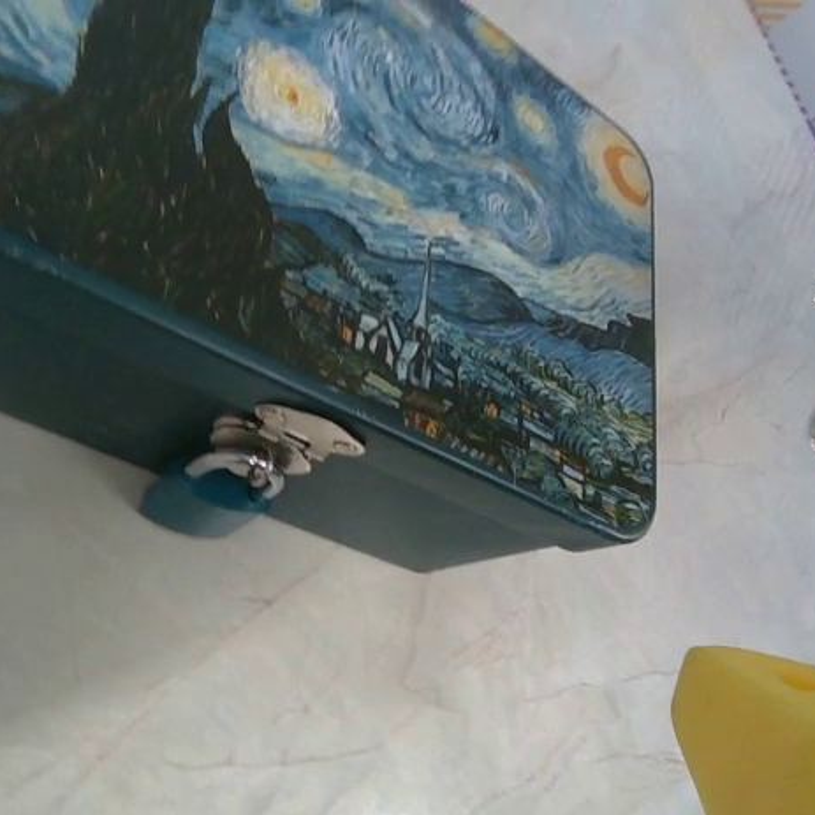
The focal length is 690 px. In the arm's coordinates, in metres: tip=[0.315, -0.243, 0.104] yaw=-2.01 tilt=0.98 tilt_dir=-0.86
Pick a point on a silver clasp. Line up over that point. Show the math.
Silver clasp: at (294, 432)
Where the gripper would land: (134, 701)
Gap right in the image ~ 0.007 m
Gap up in the image ~ 0.046 m
Image right, in the arm's axes = (cos(yaw), sin(yaw)) = (cos(-2.01), sin(-2.01)) = (-0.425, -0.905)
Image up, in the arm's axes = (-sin(yaw), cos(yaw)) = (0.905, -0.425)
Move = gap right * image right + gap up * image up = 0.007 * (-0.425, -0.905) + 0.046 * (0.905, -0.425) = (0.039, -0.026) m
New position = tip + move = (0.315, -0.243) + (0.039, -0.026) = (0.354, -0.269) m
Distance to move = sqrt(0.039**2 + (-0.026)**2) = 0.047 m
Lined up already (within 0.02 m)? 0.047 >= 0.02, so no
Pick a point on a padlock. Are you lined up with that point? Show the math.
Padlock: at (201, 499)
Where the gripper would land: (134, 701)
Gap right in the image ~ 0.002 m
Gap up in the image ~ 0.042 m
Image right, in the arm's axes = (cos(yaw), sin(yaw)) = (cos(-2.01), sin(-2.01)) = (-0.425, -0.905)
Image up, in the arm's axes = (-sin(yaw), cos(yaw)) = (0.905, -0.425)
Move = gap right * image right + gap up * image up = 0.002 * (-0.425, -0.905) + 0.042 * (0.905, -0.425) = (0.037, -0.020) m
New position = tip + move = (0.315, -0.243) + (0.037, -0.020) = (0.352, -0.263) m
Distance to move = sqrt(0.037**2 + (-0.020)**2) = 0.042 m
Lined up (within 0.02 m)? 0.042 >= 0.02, so no
